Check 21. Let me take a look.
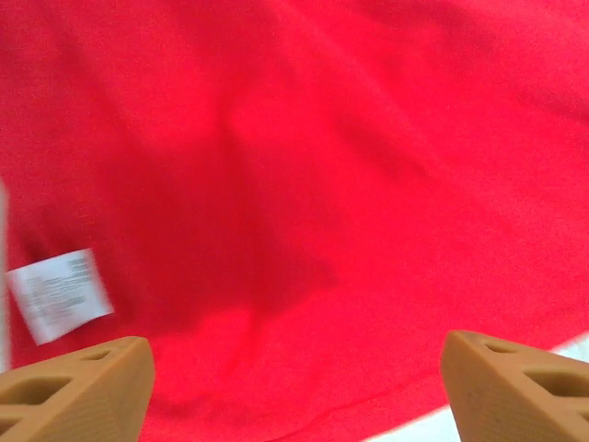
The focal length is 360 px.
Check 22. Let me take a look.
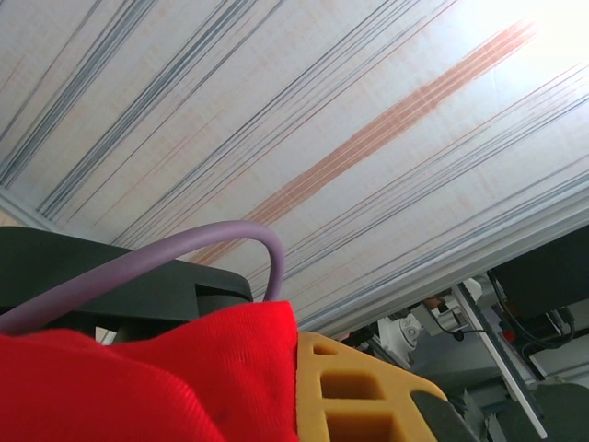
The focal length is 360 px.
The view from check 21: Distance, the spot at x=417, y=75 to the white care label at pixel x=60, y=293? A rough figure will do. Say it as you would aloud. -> Nineteen centimetres
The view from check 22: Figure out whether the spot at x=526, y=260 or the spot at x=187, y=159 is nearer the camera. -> The spot at x=187, y=159
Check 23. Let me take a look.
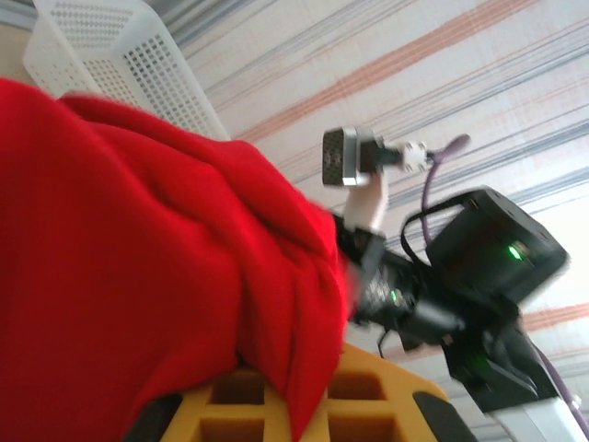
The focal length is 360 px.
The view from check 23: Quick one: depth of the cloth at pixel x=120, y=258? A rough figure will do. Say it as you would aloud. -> Seven centimetres
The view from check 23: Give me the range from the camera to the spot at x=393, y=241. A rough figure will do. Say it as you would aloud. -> Sixty-eight centimetres
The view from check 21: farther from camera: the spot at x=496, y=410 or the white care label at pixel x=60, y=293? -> The white care label at pixel x=60, y=293
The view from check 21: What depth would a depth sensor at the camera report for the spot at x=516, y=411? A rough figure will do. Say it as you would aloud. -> Six centimetres
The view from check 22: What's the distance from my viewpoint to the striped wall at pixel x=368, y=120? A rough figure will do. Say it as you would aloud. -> Forty-six centimetres
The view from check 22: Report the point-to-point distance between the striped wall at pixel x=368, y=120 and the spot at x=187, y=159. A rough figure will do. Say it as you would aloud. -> Twenty-six centimetres
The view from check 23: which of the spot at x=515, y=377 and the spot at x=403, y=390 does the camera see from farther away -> The spot at x=515, y=377
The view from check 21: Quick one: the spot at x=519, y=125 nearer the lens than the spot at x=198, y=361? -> No
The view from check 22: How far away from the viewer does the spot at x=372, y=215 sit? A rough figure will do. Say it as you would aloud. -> Fifty-four centimetres
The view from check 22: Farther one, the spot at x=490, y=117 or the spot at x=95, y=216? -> The spot at x=95, y=216
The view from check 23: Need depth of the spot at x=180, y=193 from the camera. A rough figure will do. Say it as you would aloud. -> Seven centimetres
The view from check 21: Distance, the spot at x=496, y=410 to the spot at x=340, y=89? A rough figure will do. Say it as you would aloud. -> Fourteen centimetres
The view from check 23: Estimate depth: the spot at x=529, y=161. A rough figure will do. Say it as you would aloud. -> Fifty-nine centimetres
